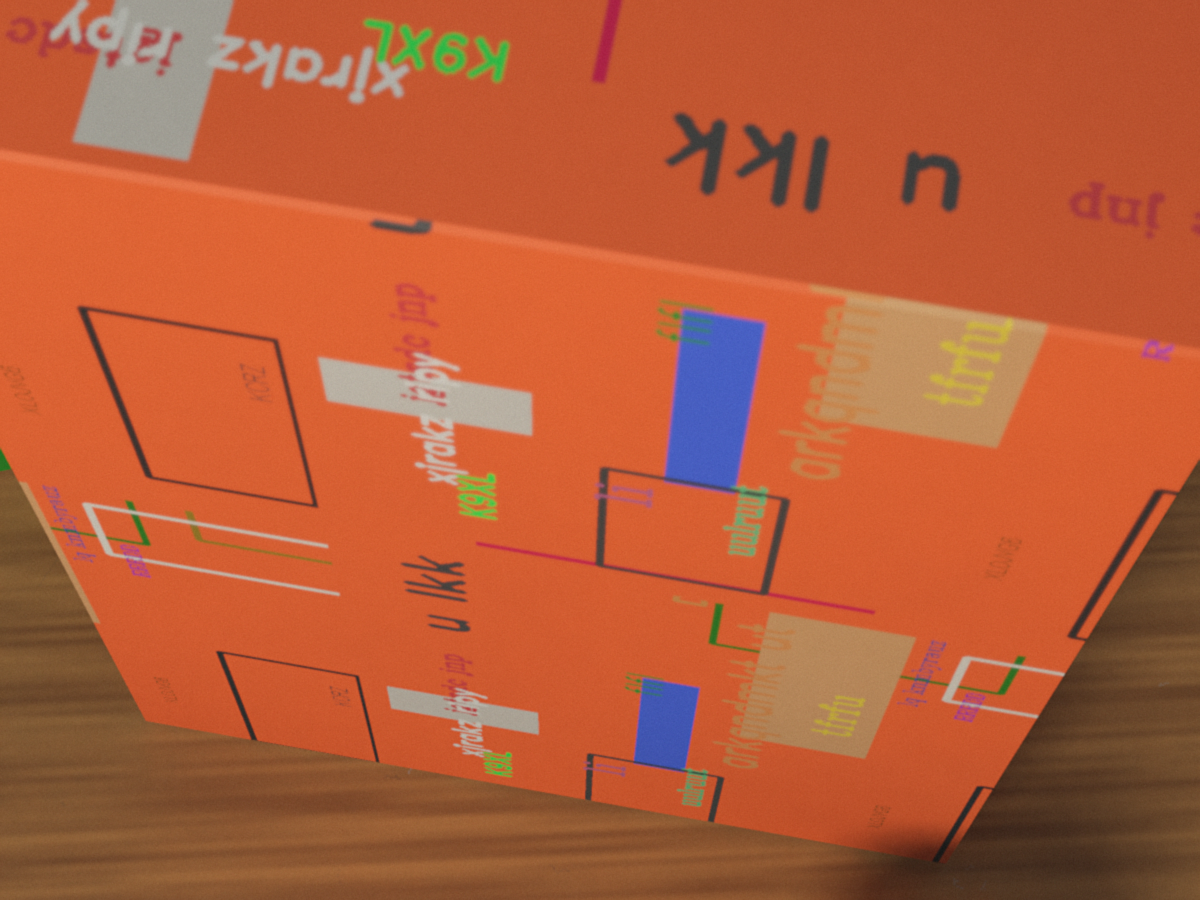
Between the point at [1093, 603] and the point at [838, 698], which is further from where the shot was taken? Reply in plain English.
The point at [838, 698] is the farther one.
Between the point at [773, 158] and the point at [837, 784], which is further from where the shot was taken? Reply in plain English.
The point at [837, 784] is the farther one.
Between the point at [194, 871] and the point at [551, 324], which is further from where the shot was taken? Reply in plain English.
The point at [194, 871] is the farther one.
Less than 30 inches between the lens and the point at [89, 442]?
Yes.
